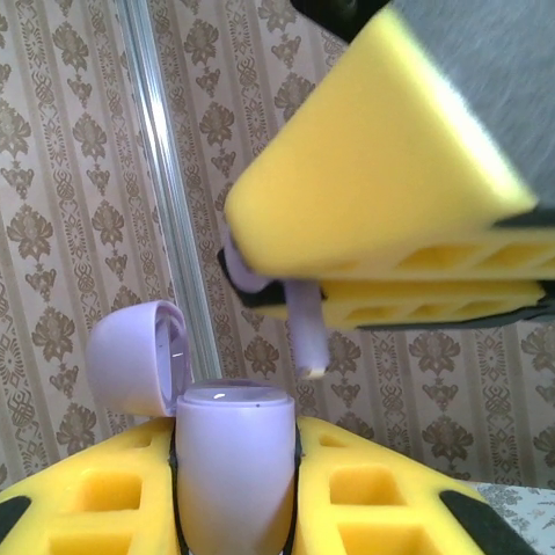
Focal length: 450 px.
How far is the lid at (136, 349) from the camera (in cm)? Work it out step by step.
True size: about 1.9 cm
Endpoints: (133, 306), (143, 415)
Size in pixels = sqrt((143 - 133)^2 + (415 - 306)^2) = 109 px
Depth = focal length * true size / size in pixels = 450 * 1.9 / 109 = 7.8 cm
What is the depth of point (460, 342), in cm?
62.6
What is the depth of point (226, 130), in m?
0.752
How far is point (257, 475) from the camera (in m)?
0.067
